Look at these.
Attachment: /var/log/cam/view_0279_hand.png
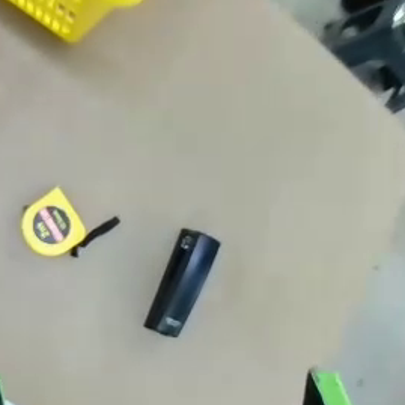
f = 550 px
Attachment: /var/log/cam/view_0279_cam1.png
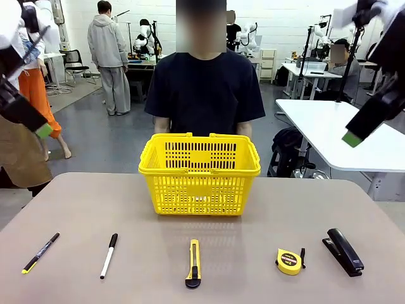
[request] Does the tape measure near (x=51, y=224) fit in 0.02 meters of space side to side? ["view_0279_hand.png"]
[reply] no
